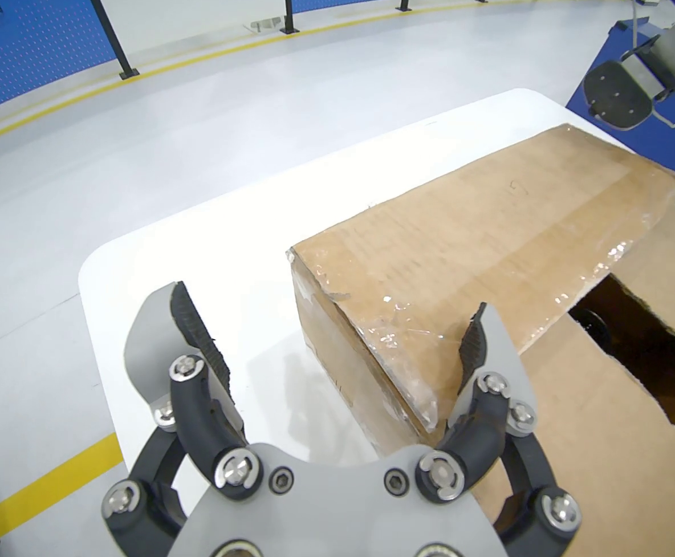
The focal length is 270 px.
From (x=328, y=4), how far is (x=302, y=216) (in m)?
3.323

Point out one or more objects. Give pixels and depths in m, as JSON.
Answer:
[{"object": "box", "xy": [495, 223], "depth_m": 0.182}]

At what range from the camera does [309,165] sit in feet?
1.489

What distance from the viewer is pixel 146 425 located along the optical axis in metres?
0.242

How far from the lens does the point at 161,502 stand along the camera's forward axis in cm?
6.4

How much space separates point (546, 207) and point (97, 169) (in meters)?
1.983

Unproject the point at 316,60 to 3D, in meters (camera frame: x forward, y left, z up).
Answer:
(2.191, 0.172, 1.750)

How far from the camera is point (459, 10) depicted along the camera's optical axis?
3.158m

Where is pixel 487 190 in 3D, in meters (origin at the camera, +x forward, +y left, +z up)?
(0.202, -0.111, 0.065)

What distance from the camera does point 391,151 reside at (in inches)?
19.07

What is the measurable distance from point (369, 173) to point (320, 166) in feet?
0.269

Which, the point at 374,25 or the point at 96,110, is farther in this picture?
the point at 374,25

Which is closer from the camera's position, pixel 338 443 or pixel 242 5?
pixel 338 443

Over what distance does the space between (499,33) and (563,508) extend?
413.2 centimetres

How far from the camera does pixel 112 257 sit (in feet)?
1.115

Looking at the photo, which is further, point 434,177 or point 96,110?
point 96,110

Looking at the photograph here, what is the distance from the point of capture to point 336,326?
0.152 meters

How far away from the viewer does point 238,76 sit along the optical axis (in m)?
2.003
